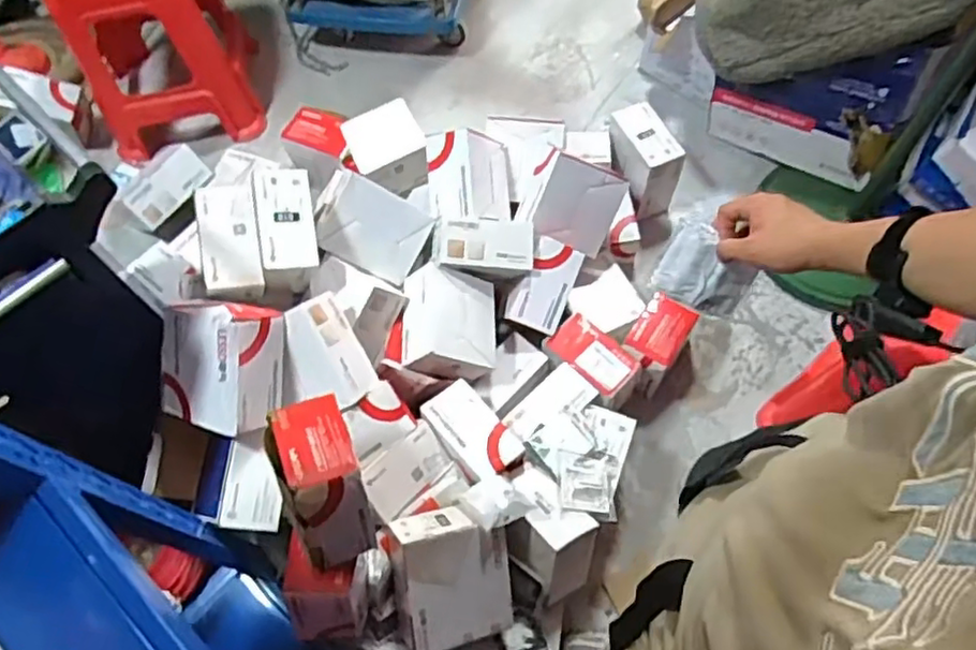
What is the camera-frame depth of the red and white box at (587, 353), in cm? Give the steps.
Edge pixels: (558, 327), (631, 389)
Physical span across the view ≈ 19.3 cm
Span in the image = √((631 − 558)² + (389 − 327)²) = 96 px
Focal length ≈ 700 px
Distance from the camera = focal length × physical span / span in the image = 700 × 19.3 / 96 = 140.7 cm
